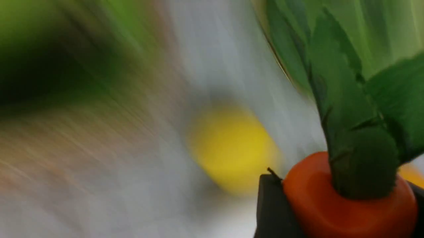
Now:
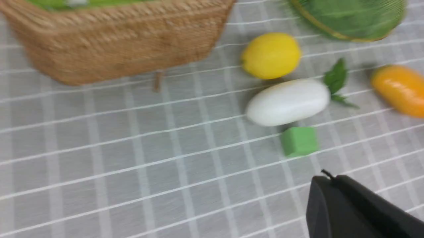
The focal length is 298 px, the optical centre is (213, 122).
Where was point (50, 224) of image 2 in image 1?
out of view
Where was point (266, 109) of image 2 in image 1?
out of view
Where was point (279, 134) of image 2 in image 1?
out of view
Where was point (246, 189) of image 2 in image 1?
out of view
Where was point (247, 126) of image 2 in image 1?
out of view
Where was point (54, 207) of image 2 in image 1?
out of view
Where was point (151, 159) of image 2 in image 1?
out of view
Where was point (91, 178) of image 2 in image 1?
out of view
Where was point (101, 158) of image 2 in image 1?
out of view
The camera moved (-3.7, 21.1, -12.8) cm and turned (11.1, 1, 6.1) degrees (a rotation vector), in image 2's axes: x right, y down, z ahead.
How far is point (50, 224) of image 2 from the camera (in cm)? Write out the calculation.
In image 1: out of view, so can't triangulate
Depth by eye ≈ 33.8 cm
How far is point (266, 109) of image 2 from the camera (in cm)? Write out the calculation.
In image 1: out of view, so can't triangulate
Depth by eye ≈ 40.8 cm
